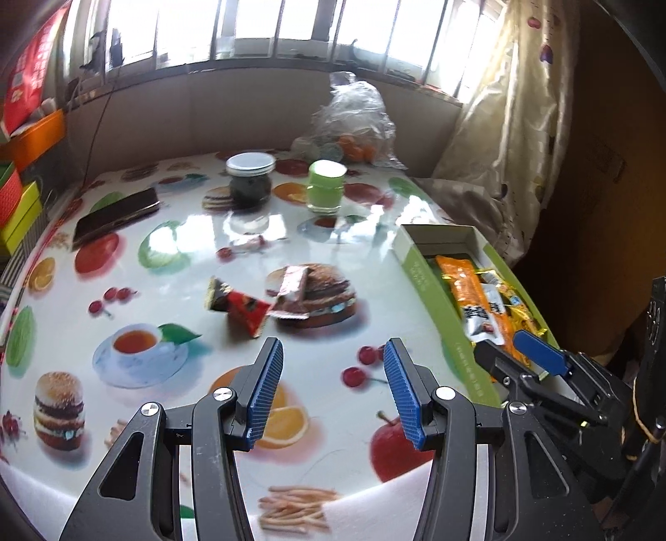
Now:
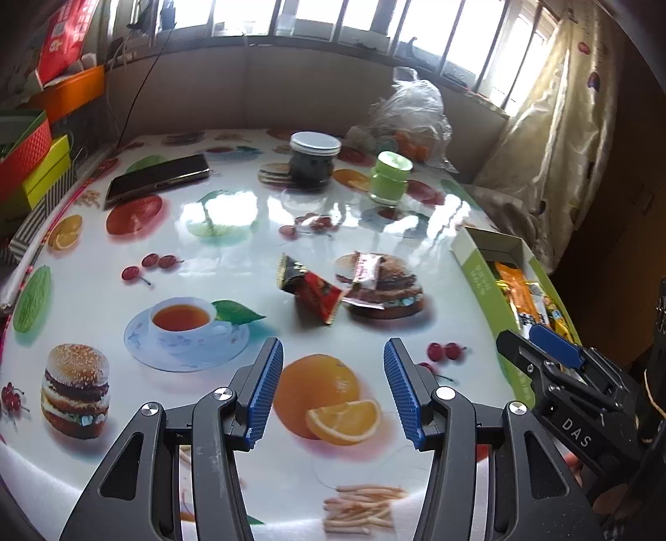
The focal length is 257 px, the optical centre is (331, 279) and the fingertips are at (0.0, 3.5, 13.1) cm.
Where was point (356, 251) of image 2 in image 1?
[286, 264]
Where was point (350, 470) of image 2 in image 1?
[280, 472]
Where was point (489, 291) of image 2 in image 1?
[428, 286]
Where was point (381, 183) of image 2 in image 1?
[316, 193]
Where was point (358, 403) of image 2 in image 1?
[285, 409]
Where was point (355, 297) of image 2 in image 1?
[280, 310]
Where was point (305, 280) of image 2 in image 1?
[230, 299]
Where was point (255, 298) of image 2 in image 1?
[194, 319]
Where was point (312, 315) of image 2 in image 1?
[242, 330]
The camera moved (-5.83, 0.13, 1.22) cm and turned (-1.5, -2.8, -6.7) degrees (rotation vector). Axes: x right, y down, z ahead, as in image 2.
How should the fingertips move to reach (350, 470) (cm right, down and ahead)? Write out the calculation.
Match in image 1: (280, 472)
Lens distortion: too large to triangulate
Depth by eye ≈ 13.9 cm
Right of the camera ≈ 1.3 cm
Down from the camera ≈ 13.0 cm
From the fingertips = (right, down, depth) − fingertips = (1.3, 13.0, 13.9) − (0.0, 3.5, 13.1) = (1.3, 9.5, 0.8) cm
Is that point where the fingertips would close? no
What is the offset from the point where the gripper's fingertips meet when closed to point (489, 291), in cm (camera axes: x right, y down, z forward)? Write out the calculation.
Match in image 1: (428, 286)
Lens distortion: too large to triangulate
Depth by eye ≈ 24.7 cm
Right of the camera ≈ 17.6 cm
Down from the camera ≈ 1.3 cm
From the fingertips = (right, down, depth) − fingertips = (17.6, 1.3, 24.7) − (0.0, 3.5, 13.1) = (17.6, -2.2, 11.6) cm
Is that point where the fingertips would close? no
